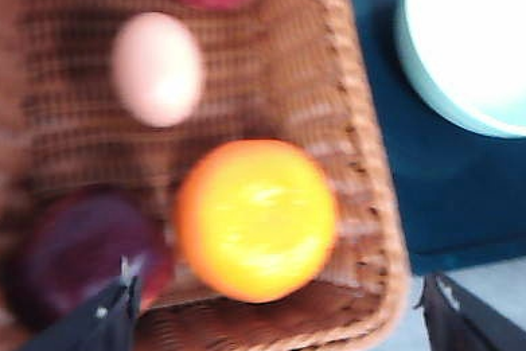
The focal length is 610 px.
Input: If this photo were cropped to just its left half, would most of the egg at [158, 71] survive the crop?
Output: Yes
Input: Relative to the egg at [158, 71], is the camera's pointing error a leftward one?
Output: No
